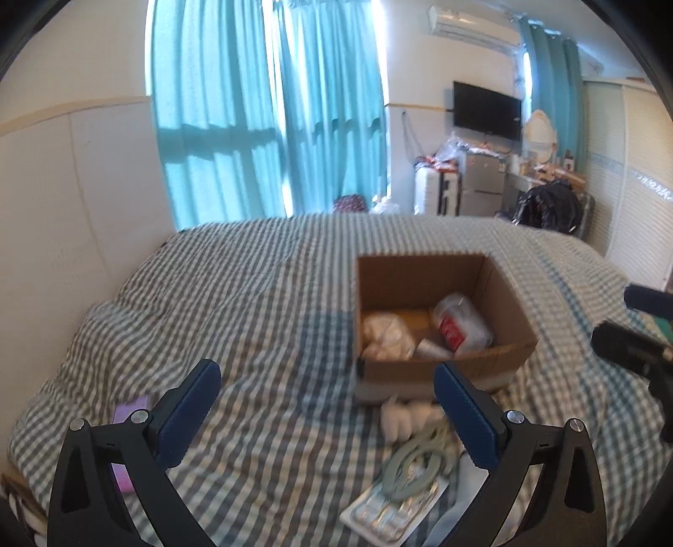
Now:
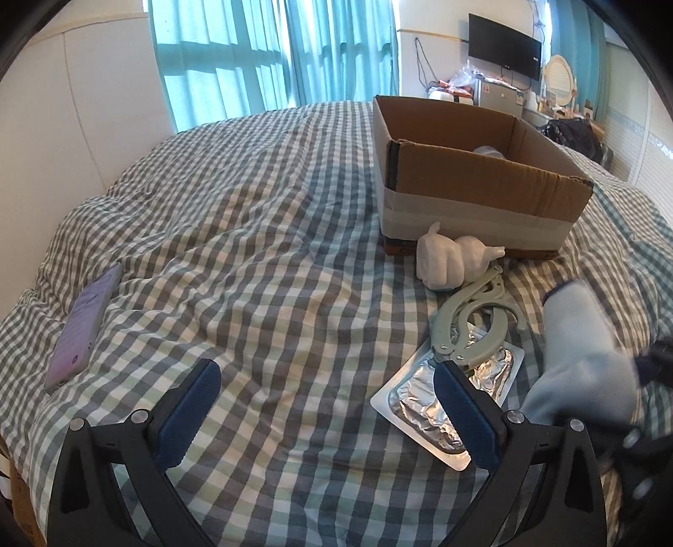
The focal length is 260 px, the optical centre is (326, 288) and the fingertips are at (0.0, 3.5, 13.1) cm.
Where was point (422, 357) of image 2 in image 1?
[375, 488]
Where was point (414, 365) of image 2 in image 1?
[368, 493]
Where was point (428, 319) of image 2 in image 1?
[382, 464]
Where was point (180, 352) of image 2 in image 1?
[219, 484]
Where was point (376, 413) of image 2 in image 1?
[343, 522]
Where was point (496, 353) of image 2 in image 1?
[425, 489]
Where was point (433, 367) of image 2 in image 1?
[379, 498]
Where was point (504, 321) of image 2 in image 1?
[437, 464]
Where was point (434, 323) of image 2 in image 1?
[386, 468]
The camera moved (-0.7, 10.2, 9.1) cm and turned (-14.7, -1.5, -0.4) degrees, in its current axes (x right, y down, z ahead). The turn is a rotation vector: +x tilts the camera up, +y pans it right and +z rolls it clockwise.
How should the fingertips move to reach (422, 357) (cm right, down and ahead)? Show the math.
Match in image 1: (375, 488)
Lens distortion: too large to triangulate
Estimated depth ≈ 14.8 cm
Right of the camera ≈ 5.9 cm
Down from the camera ≈ 4.2 cm
Offset = (right, down, depth) - fingertips = (5.9, 4.2, 14.8) - (0.0, 3.5, 13.1) = (5.9, 0.7, 1.7) cm
Between the fingers? no
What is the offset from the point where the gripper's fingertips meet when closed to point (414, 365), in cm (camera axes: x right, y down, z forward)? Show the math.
Match in image 1: (368, 493)
Lens distortion: too large to triangulate
Estimated depth ≈ 14.5 cm
Right of the camera ≈ 5.3 cm
Down from the camera ≈ 4.6 cm
Offset = (right, down, depth) - fingertips = (5.3, 4.6, 14.5) - (0.0, 3.5, 13.1) = (5.3, 1.1, 1.4) cm
Between the fingers? no
